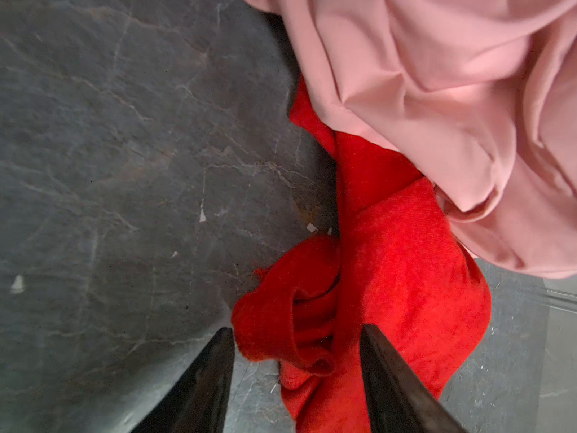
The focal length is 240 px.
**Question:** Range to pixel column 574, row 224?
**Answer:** 9.0 cm

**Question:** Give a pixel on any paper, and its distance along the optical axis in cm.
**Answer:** Not in this picture

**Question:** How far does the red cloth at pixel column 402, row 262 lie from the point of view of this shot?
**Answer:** 10.3 cm

